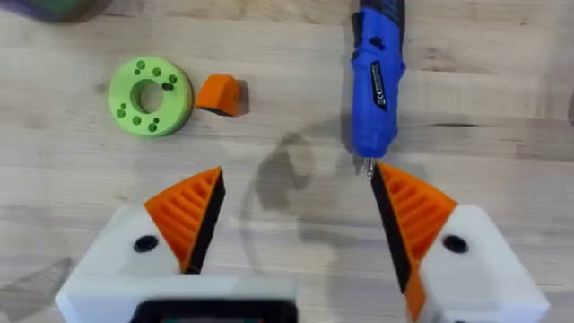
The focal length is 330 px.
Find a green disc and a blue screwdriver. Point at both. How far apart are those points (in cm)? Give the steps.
Green disc: pixel (144, 71), depth ~ 35.7 cm
Blue screwdriver: pixel (378, 63), depth ~ 32.5 cm
Difference across the image ~ 24.5 cm
Depth difference = 35.7 - 32.5 = 3.2 cm
Total distance = sqrt(difference across the image**2 + depth difference**2) = sqrt(24.5**2 + 3.2**2) = 24.7 cm
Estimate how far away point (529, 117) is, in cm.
36.2
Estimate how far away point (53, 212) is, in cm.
38.8
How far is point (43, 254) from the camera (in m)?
0.39
